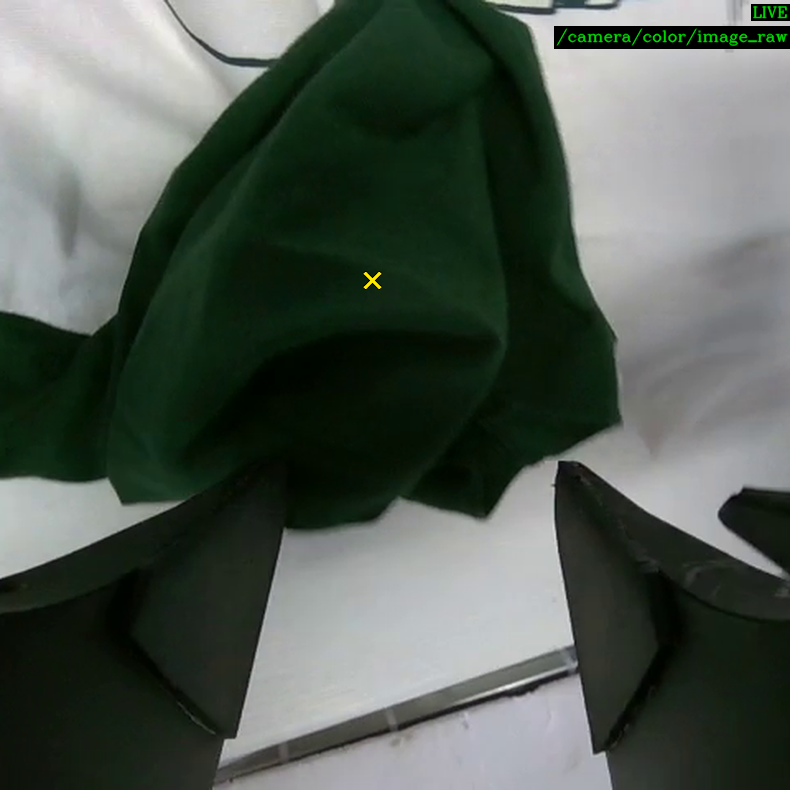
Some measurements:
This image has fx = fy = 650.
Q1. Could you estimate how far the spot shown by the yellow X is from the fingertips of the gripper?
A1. 46 mm

